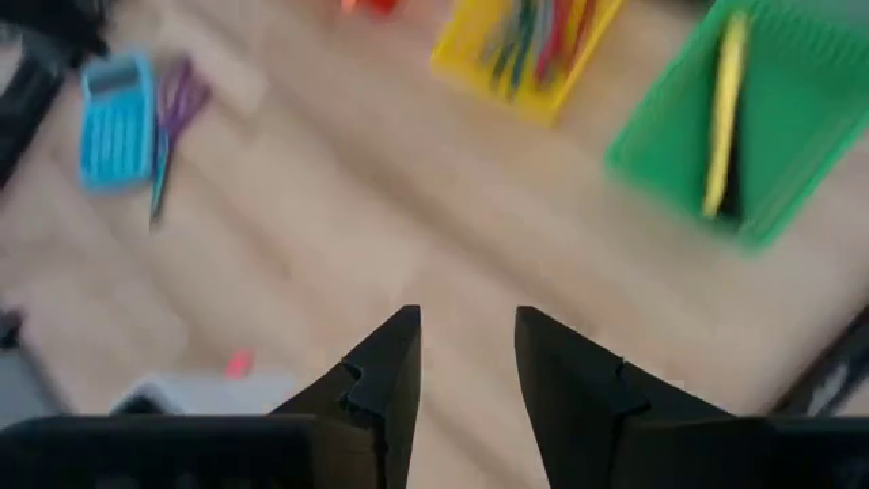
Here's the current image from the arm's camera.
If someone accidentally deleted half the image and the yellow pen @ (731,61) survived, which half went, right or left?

Left.

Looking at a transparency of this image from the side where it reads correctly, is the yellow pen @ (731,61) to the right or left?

Right.

